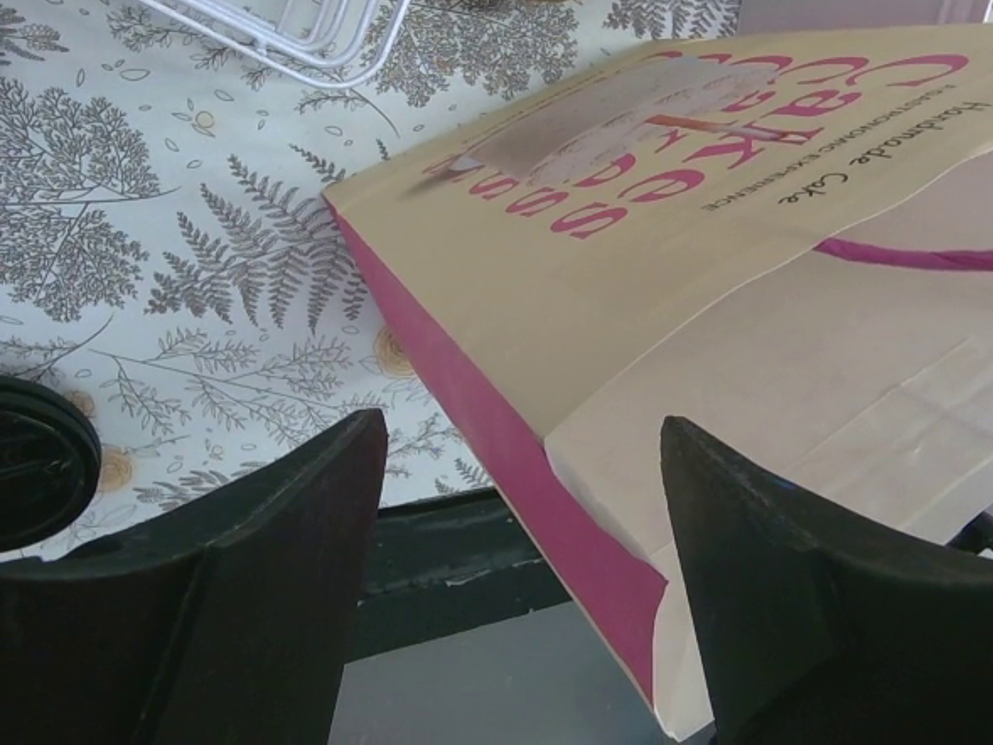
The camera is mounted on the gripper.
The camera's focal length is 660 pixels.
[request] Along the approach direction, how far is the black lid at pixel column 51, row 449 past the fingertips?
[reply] roughly 7.6 cm
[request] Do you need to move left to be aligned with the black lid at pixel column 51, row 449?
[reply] yes
